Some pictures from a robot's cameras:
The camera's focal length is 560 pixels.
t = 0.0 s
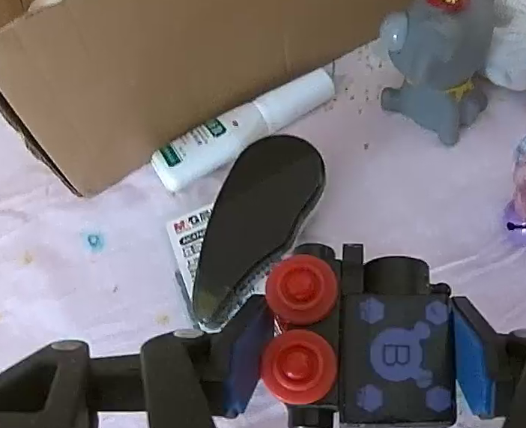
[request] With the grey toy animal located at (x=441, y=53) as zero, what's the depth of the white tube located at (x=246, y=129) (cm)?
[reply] 4.7
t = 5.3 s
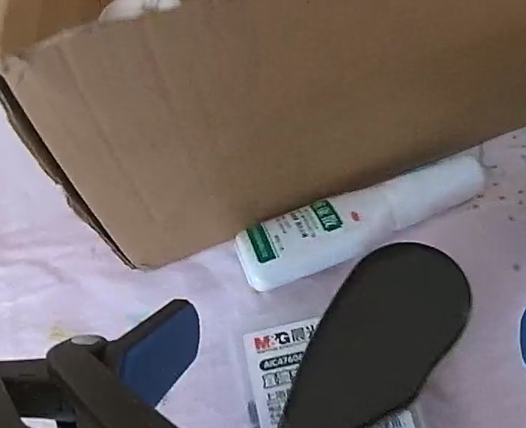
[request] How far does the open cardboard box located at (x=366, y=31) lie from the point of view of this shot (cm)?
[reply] 14.5
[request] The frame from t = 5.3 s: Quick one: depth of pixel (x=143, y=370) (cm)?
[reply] 11.5
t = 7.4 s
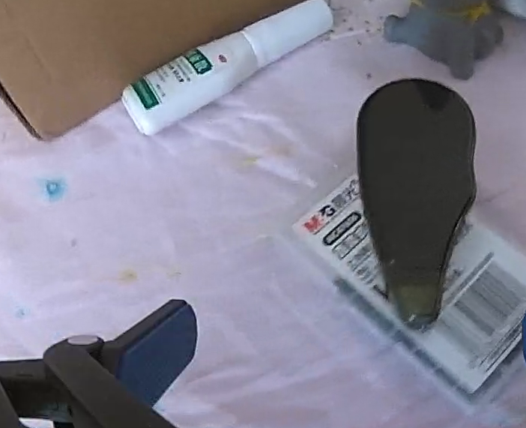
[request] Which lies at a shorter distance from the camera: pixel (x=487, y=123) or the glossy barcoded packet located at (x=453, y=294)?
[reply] glossy barcoded packet located at (x=453, y=294)
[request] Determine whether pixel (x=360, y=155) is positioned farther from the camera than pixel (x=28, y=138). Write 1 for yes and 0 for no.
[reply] 0
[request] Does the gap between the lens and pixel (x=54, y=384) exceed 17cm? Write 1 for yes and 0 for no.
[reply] 0
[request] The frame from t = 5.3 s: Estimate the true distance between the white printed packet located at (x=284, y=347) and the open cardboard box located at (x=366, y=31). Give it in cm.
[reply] 9.9
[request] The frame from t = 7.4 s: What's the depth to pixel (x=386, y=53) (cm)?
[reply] 22.4
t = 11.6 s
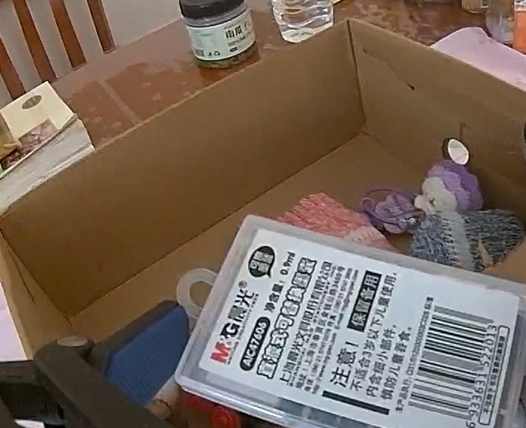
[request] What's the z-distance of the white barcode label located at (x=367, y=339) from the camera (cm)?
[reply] 13.9
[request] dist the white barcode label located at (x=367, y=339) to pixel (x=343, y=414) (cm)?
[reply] 2.1
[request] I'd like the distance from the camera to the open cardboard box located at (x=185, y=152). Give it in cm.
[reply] 37.3
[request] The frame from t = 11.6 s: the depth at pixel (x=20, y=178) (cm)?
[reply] 50.3
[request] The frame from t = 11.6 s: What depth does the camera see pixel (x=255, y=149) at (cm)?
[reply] 40.4
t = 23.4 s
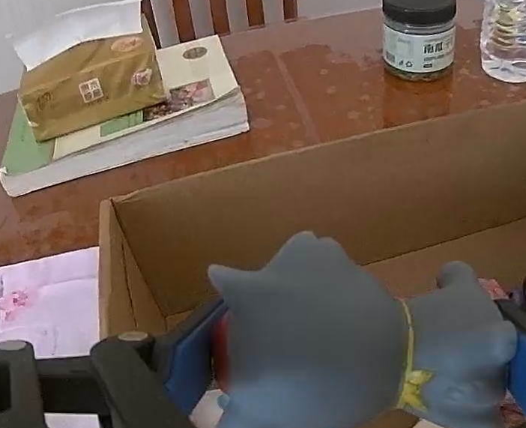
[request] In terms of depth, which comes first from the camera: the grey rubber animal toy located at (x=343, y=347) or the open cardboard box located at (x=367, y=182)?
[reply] grey rubber animal toy
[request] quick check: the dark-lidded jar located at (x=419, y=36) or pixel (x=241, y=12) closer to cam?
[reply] dark-lidded jar located at (x=419, y=36)
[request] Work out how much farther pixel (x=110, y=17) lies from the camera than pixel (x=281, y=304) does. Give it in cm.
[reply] 35.8
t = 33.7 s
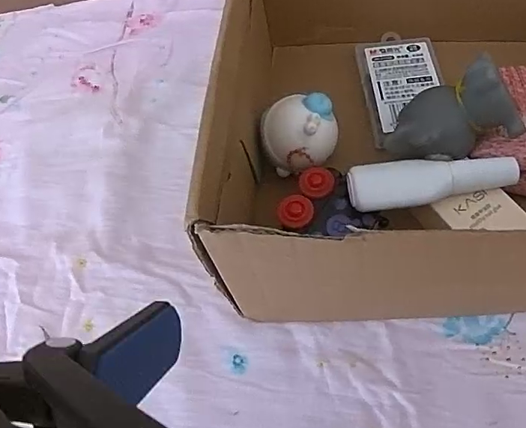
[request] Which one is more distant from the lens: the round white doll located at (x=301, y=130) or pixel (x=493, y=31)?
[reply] pixel (x=493, y=31)
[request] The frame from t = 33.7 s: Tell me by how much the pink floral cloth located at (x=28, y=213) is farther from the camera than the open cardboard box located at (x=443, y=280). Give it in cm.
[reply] 13.3
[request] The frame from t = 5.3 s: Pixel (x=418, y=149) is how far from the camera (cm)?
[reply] 20.0
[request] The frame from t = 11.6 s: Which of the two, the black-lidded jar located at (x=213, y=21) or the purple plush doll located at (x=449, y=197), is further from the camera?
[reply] black-lidded jar
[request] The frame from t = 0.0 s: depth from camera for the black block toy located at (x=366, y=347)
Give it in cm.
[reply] 14.1
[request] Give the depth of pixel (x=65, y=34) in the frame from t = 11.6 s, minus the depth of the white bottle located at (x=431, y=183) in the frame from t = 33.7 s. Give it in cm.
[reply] 93.2
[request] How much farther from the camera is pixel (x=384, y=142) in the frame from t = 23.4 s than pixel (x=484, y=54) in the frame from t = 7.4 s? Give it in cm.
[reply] 8.9
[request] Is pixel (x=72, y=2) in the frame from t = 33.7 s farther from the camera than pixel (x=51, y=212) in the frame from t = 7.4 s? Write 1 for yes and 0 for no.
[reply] 1
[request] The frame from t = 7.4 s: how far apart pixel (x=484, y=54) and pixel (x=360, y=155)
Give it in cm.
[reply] 8.5
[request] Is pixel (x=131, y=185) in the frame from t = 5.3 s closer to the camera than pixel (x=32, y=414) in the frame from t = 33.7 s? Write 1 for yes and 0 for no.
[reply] 0
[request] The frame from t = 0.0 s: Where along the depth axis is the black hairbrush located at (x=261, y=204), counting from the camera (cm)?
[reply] 22.6
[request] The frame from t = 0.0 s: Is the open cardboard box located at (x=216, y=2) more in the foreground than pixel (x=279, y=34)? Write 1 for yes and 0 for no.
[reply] 1
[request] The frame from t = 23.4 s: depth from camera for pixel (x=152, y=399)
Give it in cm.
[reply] 8.3
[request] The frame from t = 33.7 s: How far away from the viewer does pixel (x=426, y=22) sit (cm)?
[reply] 37.1
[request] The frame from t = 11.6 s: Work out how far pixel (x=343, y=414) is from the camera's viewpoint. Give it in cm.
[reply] 13.0
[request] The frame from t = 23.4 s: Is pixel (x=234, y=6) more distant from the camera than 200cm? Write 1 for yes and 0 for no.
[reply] 0
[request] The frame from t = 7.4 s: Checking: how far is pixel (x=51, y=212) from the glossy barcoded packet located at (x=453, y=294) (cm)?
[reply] 15.3
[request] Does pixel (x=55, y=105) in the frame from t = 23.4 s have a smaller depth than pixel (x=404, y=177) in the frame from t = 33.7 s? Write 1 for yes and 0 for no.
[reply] 0
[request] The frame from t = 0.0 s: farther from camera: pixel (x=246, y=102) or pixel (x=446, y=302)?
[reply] pixel (x=246, y=102)
